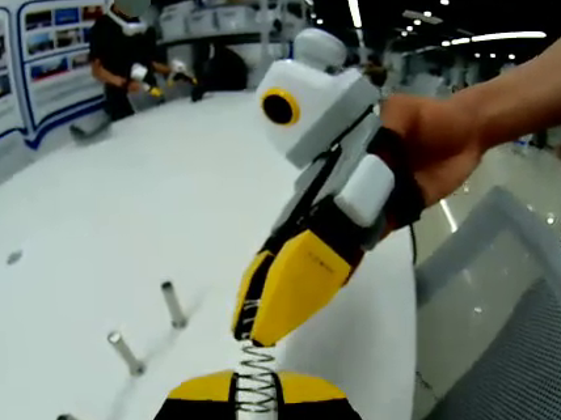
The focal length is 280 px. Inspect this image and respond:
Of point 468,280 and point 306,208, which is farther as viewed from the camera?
point 468,280

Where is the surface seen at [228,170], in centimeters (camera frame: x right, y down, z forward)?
(-10.6, -8.3, 56.9)

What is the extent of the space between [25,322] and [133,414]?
0.201 m

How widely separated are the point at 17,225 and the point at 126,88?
1012 mm

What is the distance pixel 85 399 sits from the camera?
0.160m

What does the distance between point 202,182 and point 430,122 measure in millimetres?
439

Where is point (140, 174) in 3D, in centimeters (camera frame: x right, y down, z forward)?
(-30.6, -8.5, 56.1)

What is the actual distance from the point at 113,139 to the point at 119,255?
0.707 metres

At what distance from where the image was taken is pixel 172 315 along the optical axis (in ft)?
0.776

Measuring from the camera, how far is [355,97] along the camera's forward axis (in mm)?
153

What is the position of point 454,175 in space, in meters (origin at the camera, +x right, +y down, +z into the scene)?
(0.127, -0.028, 0.174)

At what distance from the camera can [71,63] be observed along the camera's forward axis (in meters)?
1.597

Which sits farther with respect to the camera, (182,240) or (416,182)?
(182,240)

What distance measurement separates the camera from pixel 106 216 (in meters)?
0.414

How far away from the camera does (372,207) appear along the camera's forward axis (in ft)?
0.400

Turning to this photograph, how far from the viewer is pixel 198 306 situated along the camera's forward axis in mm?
272

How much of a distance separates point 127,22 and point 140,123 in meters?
0.613

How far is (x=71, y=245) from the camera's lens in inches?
13.54

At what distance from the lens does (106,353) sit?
206 mm

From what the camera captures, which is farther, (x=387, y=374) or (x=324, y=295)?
(x=387, y=374)

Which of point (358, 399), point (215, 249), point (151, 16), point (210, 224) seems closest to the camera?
point (358, 399)

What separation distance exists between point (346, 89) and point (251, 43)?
8.501 feet

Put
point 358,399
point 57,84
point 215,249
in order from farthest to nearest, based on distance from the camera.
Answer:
point 57,84, point 215,249, point 358,399
